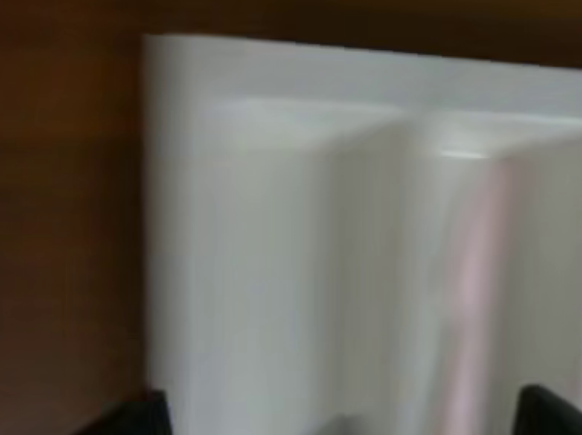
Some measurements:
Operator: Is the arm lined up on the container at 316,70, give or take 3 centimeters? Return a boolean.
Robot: false
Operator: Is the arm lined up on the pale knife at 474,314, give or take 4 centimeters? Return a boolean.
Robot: false
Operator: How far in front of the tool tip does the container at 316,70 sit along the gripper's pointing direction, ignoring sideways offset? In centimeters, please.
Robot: 11.9 centimeters
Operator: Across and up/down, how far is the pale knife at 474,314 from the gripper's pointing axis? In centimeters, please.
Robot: right: 6.5 centimeters, down: 7.0 centimeters
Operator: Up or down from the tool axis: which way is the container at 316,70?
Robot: up
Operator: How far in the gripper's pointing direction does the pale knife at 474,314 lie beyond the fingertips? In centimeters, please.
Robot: 13.4 centimeters
